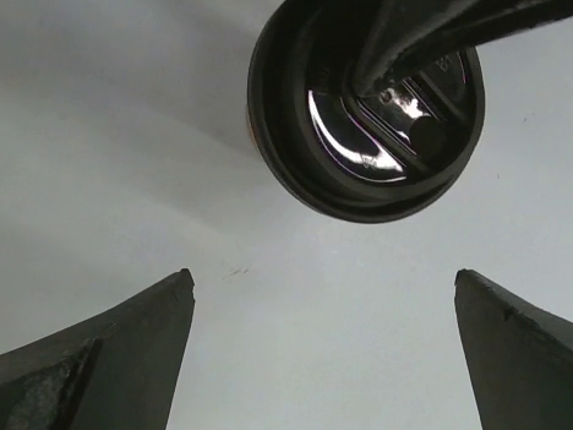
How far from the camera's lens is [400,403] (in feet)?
0.98

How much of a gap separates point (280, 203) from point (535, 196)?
17.2cm

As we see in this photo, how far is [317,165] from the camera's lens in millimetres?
152

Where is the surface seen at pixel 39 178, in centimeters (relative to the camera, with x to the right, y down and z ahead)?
(-11.4, -1.7, 23.2)

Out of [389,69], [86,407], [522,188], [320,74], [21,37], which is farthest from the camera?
[522,188]

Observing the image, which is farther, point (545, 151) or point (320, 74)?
point (545, 151)

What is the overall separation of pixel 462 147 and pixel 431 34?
6.6 cm

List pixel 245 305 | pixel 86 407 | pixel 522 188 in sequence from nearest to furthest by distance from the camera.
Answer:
1. pixel 86 407
2. pixel 245 305
3. pixel 522 188

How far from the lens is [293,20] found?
0.498ft

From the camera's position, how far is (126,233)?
0.802ft

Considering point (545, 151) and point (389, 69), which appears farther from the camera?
point (545, 151)

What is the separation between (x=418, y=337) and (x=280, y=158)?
0.615ft

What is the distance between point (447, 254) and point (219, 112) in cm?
16.1

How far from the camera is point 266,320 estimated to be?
26.9cm

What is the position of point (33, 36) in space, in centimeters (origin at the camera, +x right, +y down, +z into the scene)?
(-11.2, -7.9, 22.3)

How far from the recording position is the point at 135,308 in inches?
4.58

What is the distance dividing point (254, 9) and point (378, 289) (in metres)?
0.17

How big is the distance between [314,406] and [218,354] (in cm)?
6.9

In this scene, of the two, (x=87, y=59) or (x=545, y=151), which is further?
(x=545, y=151)

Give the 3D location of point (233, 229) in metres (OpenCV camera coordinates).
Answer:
(-0.028, 0.008, 0.257)

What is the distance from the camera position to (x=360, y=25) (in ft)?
0.50

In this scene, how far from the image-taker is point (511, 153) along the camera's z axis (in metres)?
0.29

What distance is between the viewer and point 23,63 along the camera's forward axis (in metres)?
0.22
